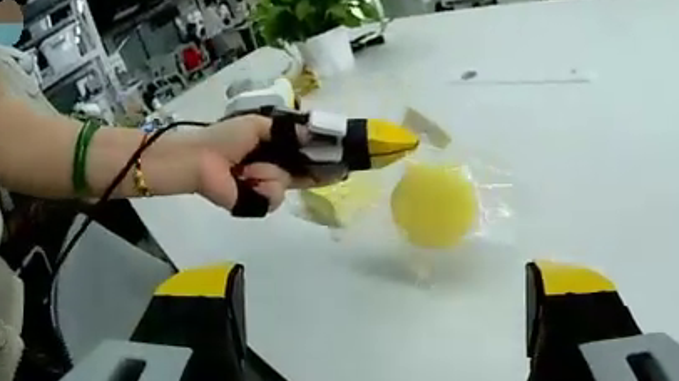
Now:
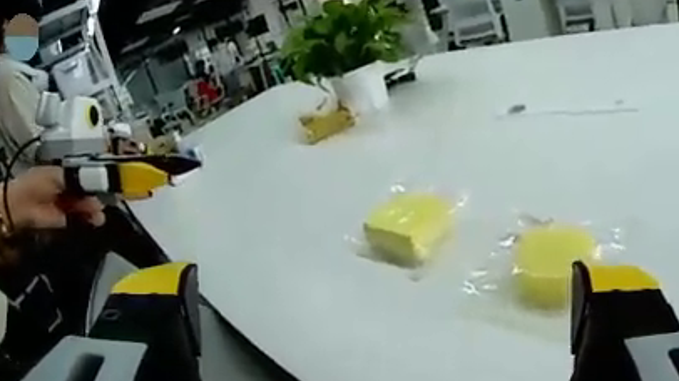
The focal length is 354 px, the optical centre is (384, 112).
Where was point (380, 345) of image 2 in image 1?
[296, 299]
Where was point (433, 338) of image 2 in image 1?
[340, 296]
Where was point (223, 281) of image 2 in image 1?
[182, 239]
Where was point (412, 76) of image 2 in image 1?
[380, 39]
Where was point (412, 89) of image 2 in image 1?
[379, 52]
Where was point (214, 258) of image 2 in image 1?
[179, 218]
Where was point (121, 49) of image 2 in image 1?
[112, 16]
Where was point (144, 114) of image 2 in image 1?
[136, 80]
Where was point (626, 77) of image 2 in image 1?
[587, 47]
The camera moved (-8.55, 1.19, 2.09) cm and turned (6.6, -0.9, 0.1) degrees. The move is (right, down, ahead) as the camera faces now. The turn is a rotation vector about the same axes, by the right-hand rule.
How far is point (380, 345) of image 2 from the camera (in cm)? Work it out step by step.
Match in image 1: (296, 299)
Lens distortion: too large to triangulate
Depth ≈ 28.8 cm
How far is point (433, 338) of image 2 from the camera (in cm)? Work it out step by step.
Match in image 1: (340, 296)
Lens distortion: too large to triangulate
Depth ≈ 27.8 cm
